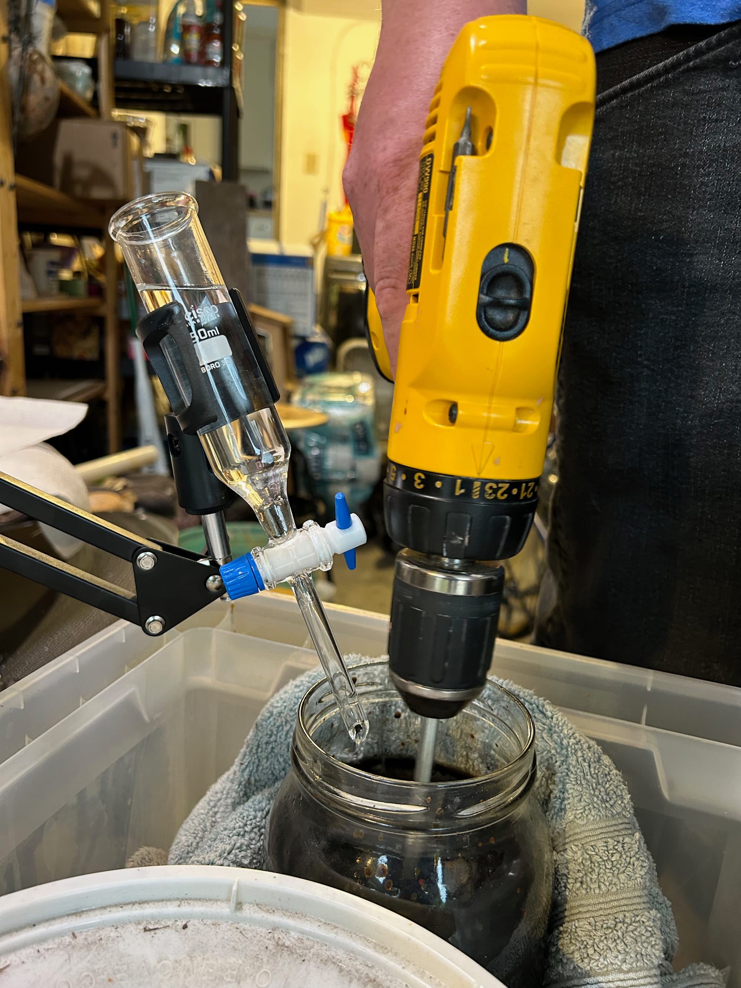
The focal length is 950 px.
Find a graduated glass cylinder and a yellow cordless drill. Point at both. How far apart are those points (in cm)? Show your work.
Graduated glass cylinder: pixel (231, 382), depth ≈ 34.5 cm
Yellow cordless drill: pixel (482, 342), depth ≈ 32.3 cm
Gap in the image plane ≈ 8.9 cm
Depth gap = 34.5 - 32.3 = 2.2 cm
Total distance = √(gap in the image plane² + depth gap²) = √(8.9² + 2.2²) = 9.2 cm
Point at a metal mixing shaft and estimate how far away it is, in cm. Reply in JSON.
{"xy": [426, 749], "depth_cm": 36.1}
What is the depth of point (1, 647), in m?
0.482
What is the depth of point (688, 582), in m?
0.486
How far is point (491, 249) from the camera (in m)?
0.318
